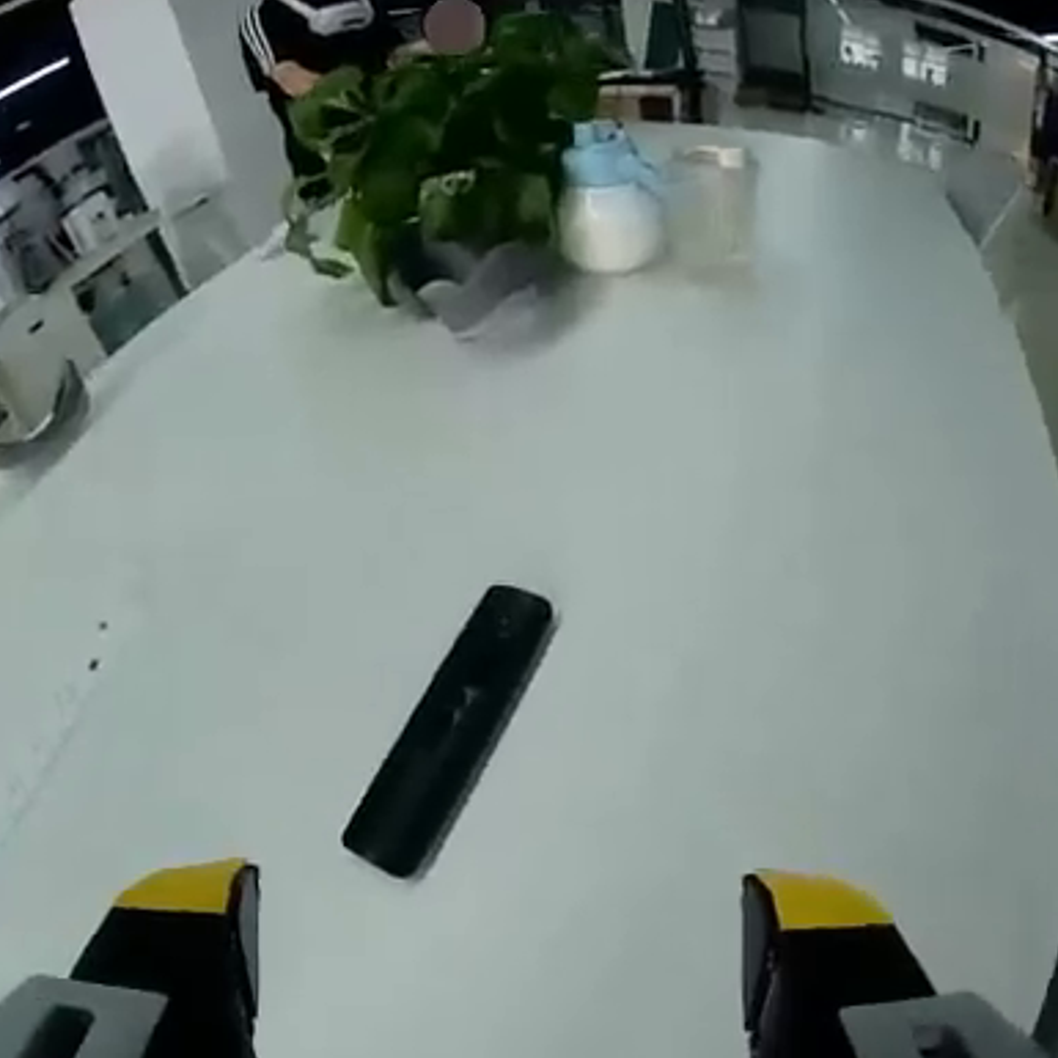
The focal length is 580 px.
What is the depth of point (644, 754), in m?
0.25
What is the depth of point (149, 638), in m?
0.35
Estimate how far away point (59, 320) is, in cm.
160.0
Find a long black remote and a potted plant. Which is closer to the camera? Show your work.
Long black remote: at (416, 792), depth ≈ 24.4 cm
Potted plant: at (441, 147), depth ≈ 39.9 cm
Depths: 24.4 < 39.9
Closer to the camera: long black remote
